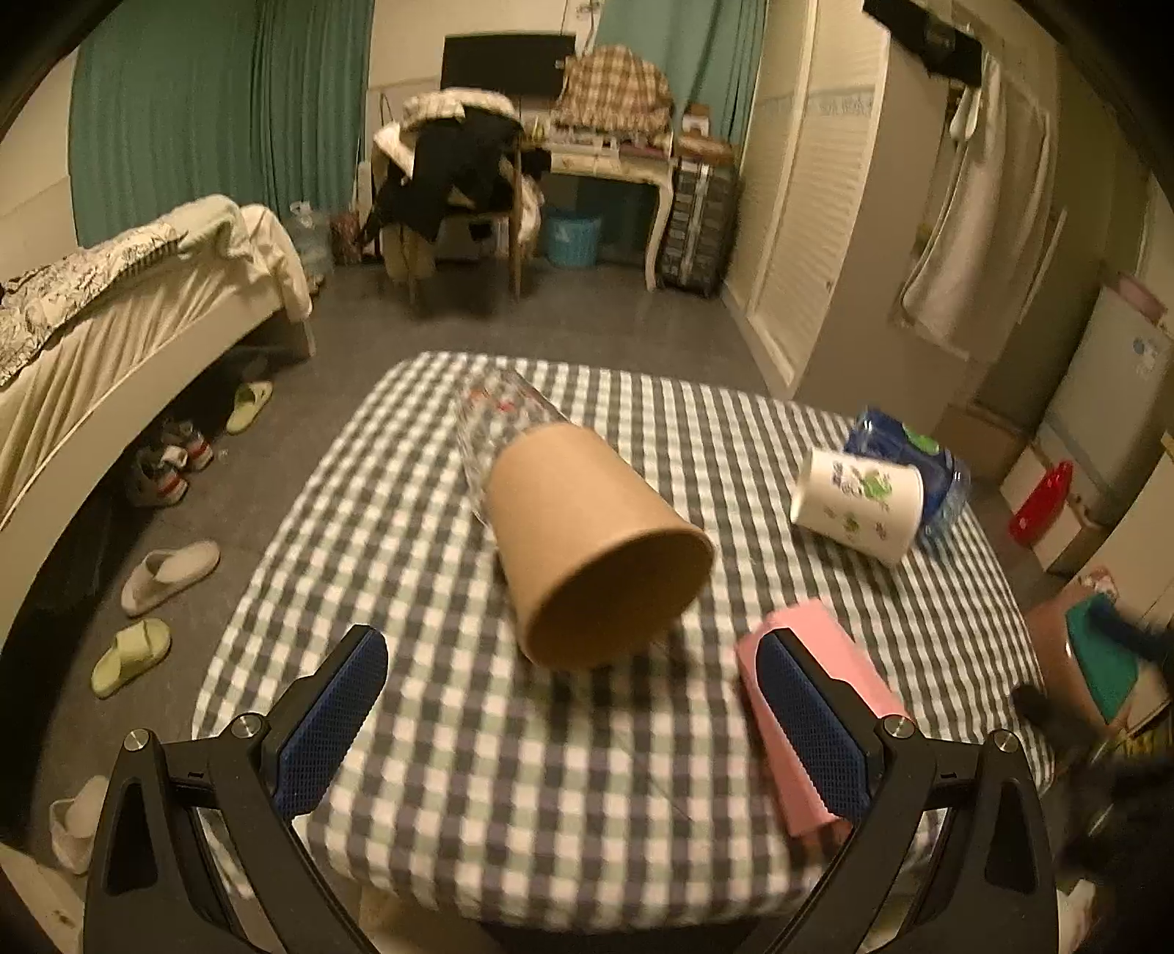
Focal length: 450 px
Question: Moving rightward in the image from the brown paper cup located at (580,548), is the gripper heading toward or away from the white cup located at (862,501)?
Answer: Toward

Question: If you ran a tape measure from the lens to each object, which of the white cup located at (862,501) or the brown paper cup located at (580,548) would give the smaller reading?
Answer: The brown paper cup

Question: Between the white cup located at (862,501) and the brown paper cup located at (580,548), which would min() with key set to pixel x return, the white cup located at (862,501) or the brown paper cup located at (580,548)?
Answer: The brown paper cup

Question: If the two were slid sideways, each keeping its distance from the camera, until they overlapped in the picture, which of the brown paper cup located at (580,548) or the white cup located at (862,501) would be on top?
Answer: The brown paper cup

